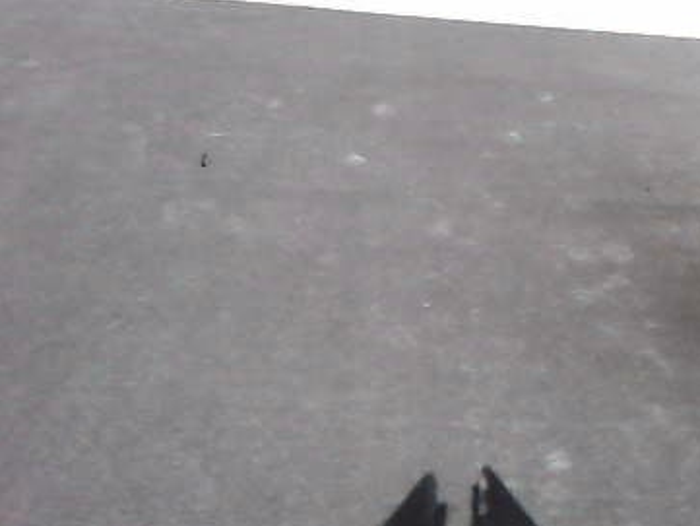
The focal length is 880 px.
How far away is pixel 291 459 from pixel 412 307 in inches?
3.85

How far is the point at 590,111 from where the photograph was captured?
21.86 inches

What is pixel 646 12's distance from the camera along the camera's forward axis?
0.70 metres

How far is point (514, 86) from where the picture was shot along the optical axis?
585mm

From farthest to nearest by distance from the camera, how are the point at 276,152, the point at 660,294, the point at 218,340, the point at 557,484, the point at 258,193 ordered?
the point at 276,152, the point at 258,193, the point at 660,294, the point at 218,340, the point at 557,484

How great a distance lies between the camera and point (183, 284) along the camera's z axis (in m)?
0.37

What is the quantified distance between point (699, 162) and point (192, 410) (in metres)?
0.34

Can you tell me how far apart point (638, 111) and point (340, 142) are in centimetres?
20.7

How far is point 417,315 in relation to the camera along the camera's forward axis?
0.35m

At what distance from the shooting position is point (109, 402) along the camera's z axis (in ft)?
0.99

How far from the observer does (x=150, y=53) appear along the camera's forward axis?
590 mm

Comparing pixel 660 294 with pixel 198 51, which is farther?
pixel 198 51

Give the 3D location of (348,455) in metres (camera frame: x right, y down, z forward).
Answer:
(-0.001, 0.062, 0.285)

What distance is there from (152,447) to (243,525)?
45 millimetres

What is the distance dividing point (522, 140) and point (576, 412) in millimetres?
241

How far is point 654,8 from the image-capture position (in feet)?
2.28

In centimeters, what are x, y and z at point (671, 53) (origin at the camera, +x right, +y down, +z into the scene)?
(25.0, -16.4, 66.8)

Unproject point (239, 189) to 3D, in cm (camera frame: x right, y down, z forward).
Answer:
(-5.3, -3.6, 43.8)

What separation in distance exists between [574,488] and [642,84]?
1.340 feet

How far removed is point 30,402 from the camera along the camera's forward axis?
0.994 feet

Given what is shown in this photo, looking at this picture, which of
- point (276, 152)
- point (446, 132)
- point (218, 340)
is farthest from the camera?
point (446, 132)

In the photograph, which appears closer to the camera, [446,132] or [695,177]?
[695,177]

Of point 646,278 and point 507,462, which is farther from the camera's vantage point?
point 646,278
